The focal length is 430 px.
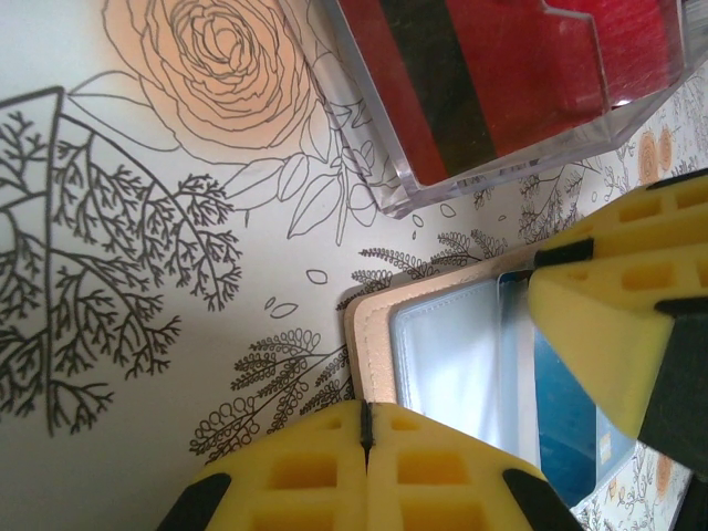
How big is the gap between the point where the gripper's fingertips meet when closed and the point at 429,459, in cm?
2.6

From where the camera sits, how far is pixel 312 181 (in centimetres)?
8.9

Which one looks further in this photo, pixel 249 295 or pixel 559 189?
pixel 559 189

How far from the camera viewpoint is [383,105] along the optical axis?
89 mm

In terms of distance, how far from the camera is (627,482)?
0.237 metres

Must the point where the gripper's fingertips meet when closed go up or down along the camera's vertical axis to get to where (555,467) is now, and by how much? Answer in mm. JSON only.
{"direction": "down", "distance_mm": 38}

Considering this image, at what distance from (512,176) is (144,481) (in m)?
0.090

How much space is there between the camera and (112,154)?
2.51 inches

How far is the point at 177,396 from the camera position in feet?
0.233

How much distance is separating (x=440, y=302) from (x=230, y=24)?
0.078 meters

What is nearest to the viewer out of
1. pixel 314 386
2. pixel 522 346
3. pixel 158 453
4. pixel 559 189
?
pixel 158 453

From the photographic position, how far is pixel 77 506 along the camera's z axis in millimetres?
62

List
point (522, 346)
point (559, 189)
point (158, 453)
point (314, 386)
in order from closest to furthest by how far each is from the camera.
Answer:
point (158, 453) < point (314, 386) < point (522, 346) < point (559, 189)

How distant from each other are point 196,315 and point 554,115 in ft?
0.249

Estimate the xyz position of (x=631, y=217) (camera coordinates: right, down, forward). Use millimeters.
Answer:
(75, -13, 117)

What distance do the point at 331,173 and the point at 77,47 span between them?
4.8 cm

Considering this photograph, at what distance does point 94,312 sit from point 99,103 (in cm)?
3.1

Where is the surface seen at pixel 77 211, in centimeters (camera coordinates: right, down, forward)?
(-4.0, -0.8, 6.1)

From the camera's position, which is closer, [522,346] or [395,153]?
[395,153]

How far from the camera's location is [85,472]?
6.2 centimetres

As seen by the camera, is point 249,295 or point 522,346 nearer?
point 249,295

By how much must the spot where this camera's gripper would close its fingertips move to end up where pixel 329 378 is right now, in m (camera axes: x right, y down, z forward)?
(-0.008, -0.010, -0.001)

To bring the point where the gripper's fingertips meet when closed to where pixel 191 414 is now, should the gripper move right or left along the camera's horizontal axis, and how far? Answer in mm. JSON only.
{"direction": "left", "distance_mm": 30}

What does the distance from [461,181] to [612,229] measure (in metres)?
0.046

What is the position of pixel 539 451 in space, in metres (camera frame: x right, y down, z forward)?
(0.064, 0.066, 0.151)

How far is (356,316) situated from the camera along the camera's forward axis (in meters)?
0.094

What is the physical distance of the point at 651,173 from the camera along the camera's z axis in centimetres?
25.4
